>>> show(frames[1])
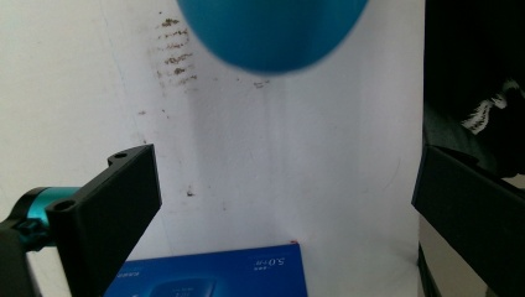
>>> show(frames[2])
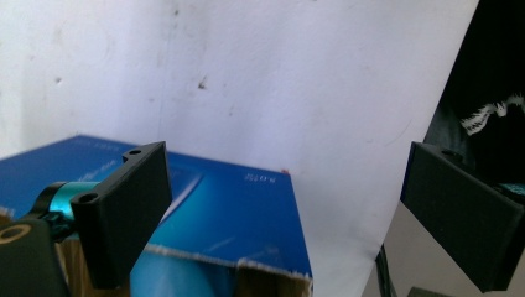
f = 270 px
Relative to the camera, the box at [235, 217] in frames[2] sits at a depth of 213 mm.
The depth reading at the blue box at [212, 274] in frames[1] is 296 mm.
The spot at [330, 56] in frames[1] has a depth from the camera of 264 mm.
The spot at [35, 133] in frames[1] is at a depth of 294 mm.
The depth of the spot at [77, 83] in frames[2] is 292 mm.
